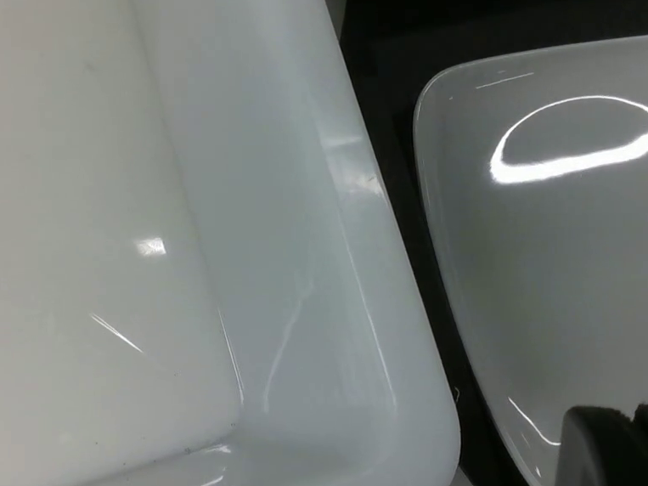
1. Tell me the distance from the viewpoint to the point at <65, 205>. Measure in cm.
35.6
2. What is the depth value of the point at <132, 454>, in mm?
333
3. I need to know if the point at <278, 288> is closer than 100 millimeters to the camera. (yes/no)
no
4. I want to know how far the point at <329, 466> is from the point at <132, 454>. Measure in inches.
5.2
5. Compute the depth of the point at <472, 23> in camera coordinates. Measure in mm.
447
